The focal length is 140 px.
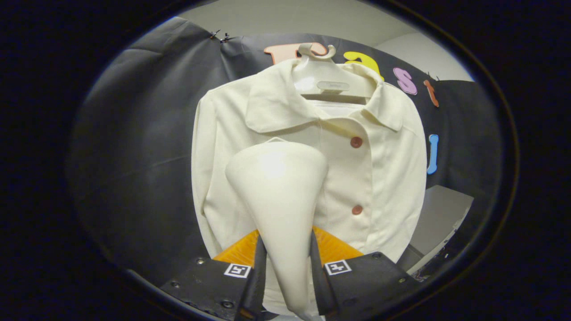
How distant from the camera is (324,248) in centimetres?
9.0

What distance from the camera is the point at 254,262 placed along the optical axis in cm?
7.3

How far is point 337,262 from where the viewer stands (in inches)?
2.45

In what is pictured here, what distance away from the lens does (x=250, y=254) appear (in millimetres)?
82

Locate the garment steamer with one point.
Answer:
[281, 196]

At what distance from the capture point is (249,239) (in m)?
0.104

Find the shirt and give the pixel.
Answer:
(383, 178)

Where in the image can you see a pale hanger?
(327, 82)

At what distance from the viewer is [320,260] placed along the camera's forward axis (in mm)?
73

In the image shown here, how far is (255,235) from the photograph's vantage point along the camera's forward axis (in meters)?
0.112
